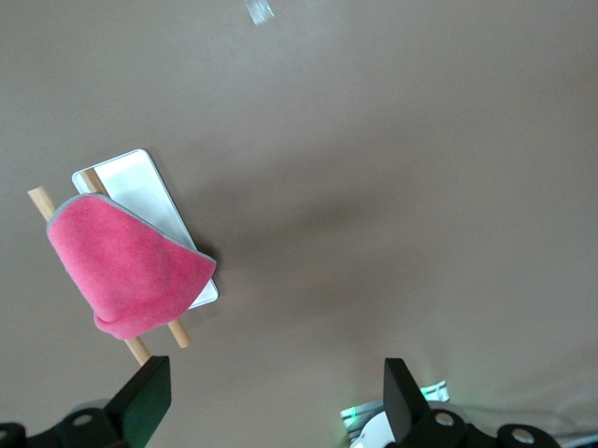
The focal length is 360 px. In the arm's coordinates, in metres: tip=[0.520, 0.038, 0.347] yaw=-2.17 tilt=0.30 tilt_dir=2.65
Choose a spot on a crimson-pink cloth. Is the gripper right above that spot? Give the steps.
Crimson-pink cloth: at (132, 271)
Going straight down, the gripper lands at: (284, 175)
Gap right in the image ≈ -0.172 m
Gap up in the image ≈ -0.073 m
Image right, in the arm's axes = (cos(yaw), sin(yaw)) = (cos(-2.17), sin(-2.17)) = (-0.564, -0.826)
Image up, in the arm's axes = (-sin(yaw), cos(yaw)) = (0.826, -0.564)
Move = gap right · image right + gap up · image up = -0.172 · (-0.564, -0.826) + (-0.073) · (0.826, -0.564) = (0.037, 0.183) m
Goal = tip + move = (0.520, 0.038) + (0.037, 0.183) = (0.557, 0.221) m
Distance to move = √(0.037² + 0.183²) = 0.187 m
Lined up (within 0.02 m)? 0.187 ≥ 0.02, so no
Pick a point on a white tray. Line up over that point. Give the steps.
White tray: at (141, 182)
Going straight down, the gripper lands at: (284, 175)
Gap right in the image ≈ -0.189 m
Gap up in the image ≈ -0.001 m
Image right, in the arm's axes = (cos(yaw), sin(yaw)) = (cos(-2.17), sin(-2.17)) = (-0.564, -0.826)
Image up, in the arm's axes = (-sin(yaw), cos(yaw)) = (0.826, -0.564)
Move = gap right · image right + gap up · image up = -0.189 · (-0.564, -0.826) + (-0.001) · (0.826, -0.564) = (0.106, 0.157) m
Goal = tip + move = (0.520, 0.038) + (0.106, 0.157) = (0.626, 0.195) m
Distance to move = √(0.106² + 0.157²) = 0.189 m
Already lined up (within 0.02 m)? 0.189 ≥ 0.02, so no
